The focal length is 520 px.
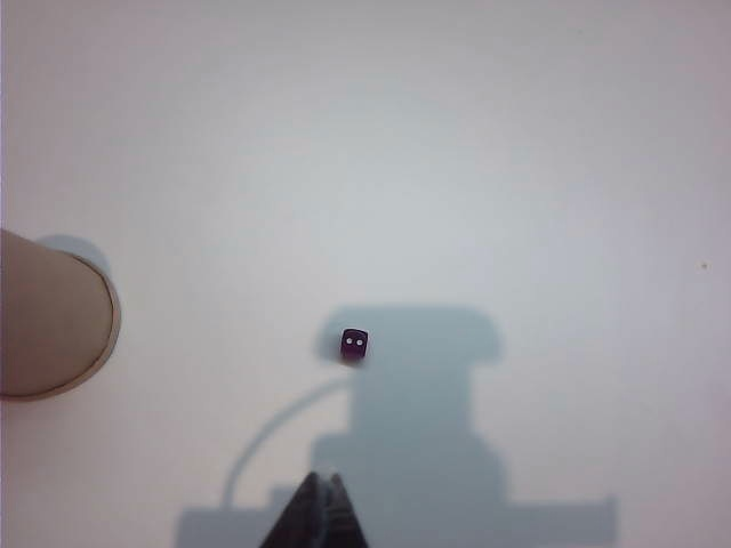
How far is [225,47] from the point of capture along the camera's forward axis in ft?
1.001

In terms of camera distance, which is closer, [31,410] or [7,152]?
[31,410]

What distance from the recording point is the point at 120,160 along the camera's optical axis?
282 millimetres

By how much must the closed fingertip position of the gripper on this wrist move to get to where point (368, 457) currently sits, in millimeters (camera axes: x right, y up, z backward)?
(7, -49, -146)

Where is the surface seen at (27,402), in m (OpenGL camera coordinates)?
(-0.161, -0.061, -0.244)

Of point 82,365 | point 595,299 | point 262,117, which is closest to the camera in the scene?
point 82,365

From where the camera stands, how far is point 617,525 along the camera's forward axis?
9.33 inches

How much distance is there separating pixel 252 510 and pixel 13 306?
0.130m

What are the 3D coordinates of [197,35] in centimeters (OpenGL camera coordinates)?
(-10.3, 13.9, -30.7)

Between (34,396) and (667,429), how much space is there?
30.0 centimetres

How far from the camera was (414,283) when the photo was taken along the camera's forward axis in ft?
0.877

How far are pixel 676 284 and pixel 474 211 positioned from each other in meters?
0.111

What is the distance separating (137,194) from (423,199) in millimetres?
152

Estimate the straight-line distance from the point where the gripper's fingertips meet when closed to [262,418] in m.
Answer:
0.159

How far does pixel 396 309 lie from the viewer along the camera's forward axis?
26.3cm

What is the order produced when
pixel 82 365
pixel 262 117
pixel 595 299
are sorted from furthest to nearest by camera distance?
pixel 262 117, pixel 595 299, pixel 82 365

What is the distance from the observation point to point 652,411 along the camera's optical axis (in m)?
0.252

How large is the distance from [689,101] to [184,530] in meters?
0.351

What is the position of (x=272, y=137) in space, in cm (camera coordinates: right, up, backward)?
(-5.5, 7.5, -28.9)

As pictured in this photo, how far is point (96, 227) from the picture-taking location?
0.887ft

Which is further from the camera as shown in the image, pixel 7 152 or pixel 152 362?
pixel 7 152

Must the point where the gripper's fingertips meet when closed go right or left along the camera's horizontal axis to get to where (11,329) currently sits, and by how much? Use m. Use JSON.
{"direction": "left", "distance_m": 0.121}

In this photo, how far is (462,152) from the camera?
29.0 centimetres

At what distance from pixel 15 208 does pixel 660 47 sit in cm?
37.7

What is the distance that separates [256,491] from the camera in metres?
0.237

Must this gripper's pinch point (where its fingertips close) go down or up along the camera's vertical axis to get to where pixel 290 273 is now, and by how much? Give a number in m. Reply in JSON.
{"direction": "up", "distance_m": 0.037}

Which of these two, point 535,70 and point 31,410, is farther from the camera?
point 535,70
